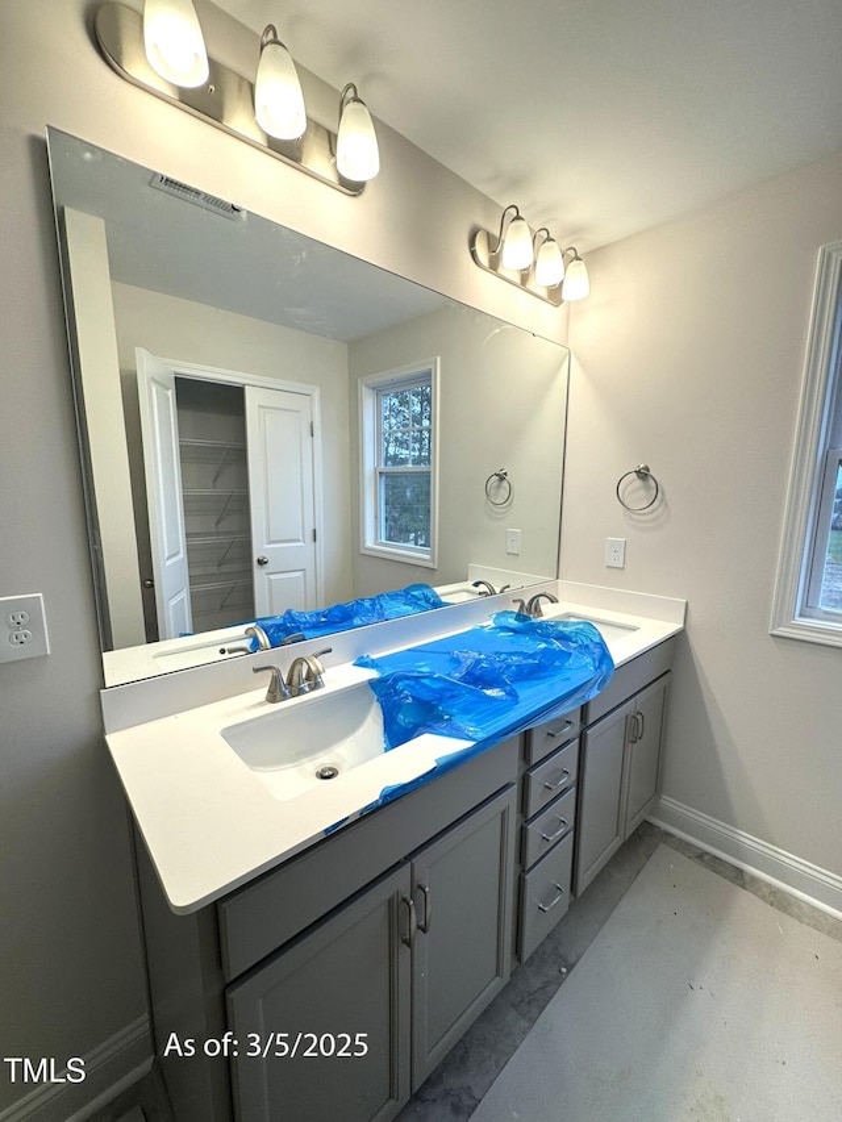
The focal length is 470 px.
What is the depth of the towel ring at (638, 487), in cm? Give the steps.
Edges: (625, 471), (652, 511)
Physical span ≈ 19.7 cm
Span in pixels = √((652 - 625)² + (511 - 471)²) = 48 px
Depth = focal length × physical span / span in pixels = 470 × 19.7 / 48 = 192.9 cm
